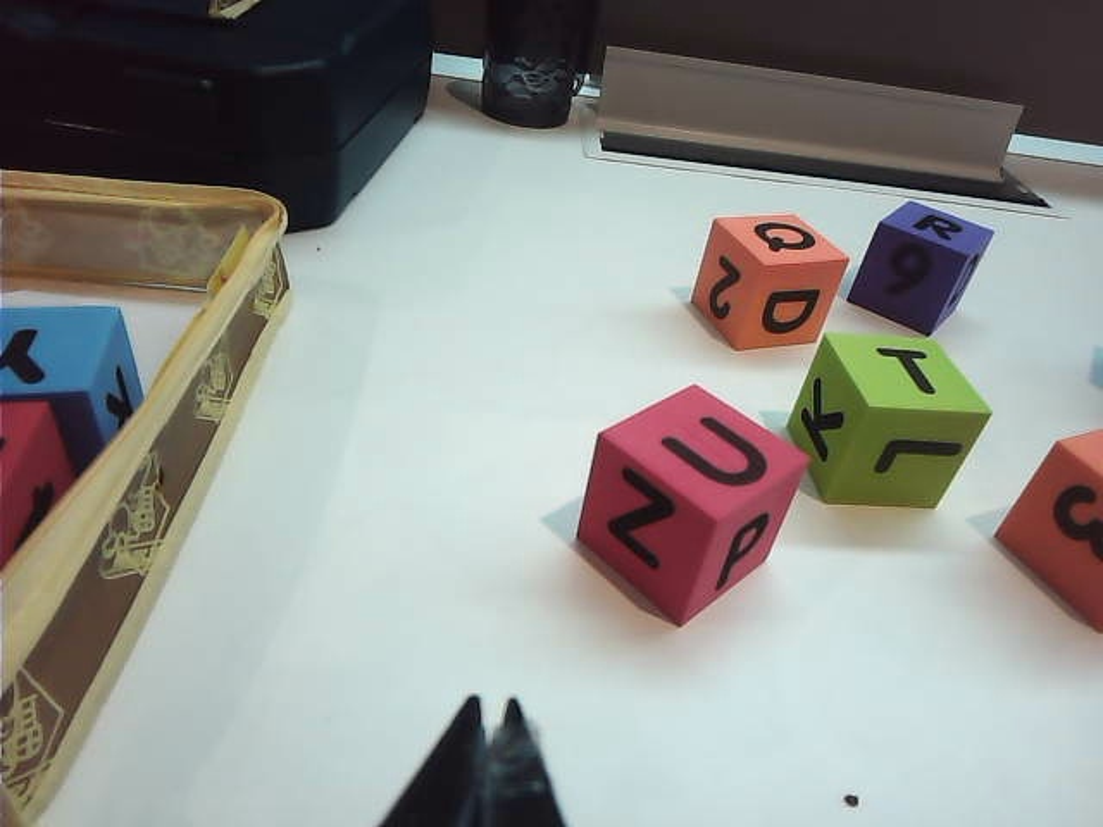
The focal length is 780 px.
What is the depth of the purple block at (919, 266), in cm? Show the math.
Real span ≈ 6.6 cm
Opposite edges: (896, 319), (943, 212)
Span in pixels = √((943 - 896)² + (319 - 212)²) = 117 px
Depth = focal length × real span / span in pixels = 780 × 6.6 / 117 = 44.0 cm
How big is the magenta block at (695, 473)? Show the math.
Real span ≈ 6.9 cm
Opposite edges: (629, 581), (736, 410)
Span in pixels = √((736 - 629)² + (581 - 410)²) = 202 px
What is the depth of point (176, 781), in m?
0.198
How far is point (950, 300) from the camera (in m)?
0.434
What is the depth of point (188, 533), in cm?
26.1
